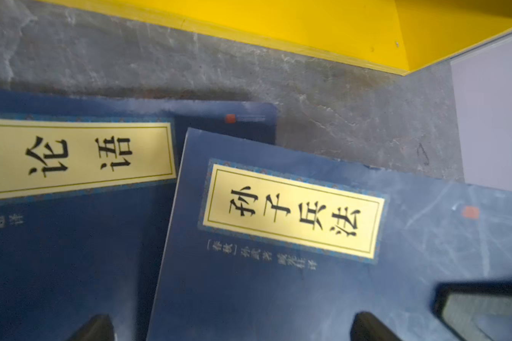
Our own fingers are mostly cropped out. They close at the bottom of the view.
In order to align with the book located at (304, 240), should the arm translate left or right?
right
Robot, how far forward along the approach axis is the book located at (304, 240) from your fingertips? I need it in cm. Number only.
3.5
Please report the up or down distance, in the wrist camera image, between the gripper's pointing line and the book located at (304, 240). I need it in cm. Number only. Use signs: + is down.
-1.1
